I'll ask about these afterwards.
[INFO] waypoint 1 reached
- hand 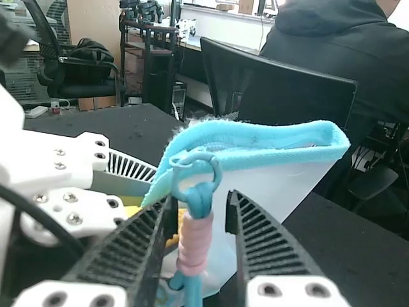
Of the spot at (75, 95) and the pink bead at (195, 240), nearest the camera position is the pink bead at (195, 240).
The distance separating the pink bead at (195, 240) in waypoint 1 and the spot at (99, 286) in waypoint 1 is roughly 6.9 centimeters.
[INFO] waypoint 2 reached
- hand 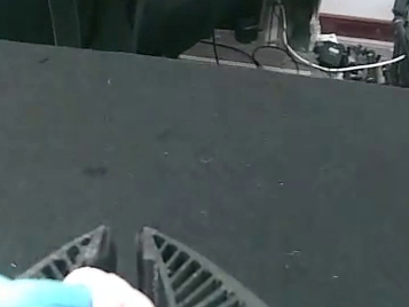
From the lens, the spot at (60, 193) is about 27.9 centimeters away.
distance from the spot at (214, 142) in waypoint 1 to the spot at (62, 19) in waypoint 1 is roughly 225.4 centimeters
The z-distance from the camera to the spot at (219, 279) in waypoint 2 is 11.1 centimeters.
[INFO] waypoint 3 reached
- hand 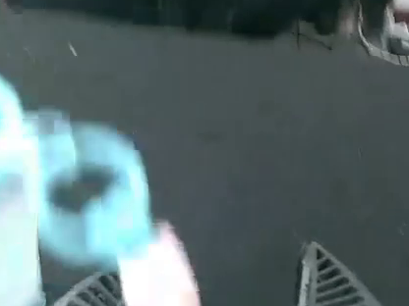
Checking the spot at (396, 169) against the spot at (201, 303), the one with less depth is the spot at (201, 303).
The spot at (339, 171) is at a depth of 31.3 centimeters.
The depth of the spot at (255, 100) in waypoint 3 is 35.6 centimeters.
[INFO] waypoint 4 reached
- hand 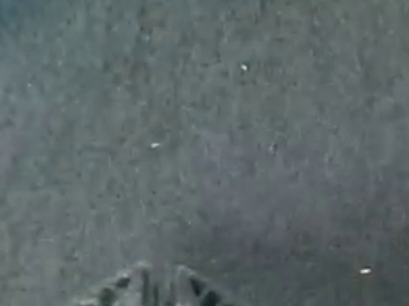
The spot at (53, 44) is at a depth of 14.1 centimeters.
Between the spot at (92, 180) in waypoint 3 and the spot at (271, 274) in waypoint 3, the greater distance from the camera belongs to the spot at (92, 180) in waypoint 3.
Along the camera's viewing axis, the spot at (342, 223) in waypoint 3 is 28.9 centimeters out.
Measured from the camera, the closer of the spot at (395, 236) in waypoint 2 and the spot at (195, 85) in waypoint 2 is the spot at (395, 236) in waypoint 2.
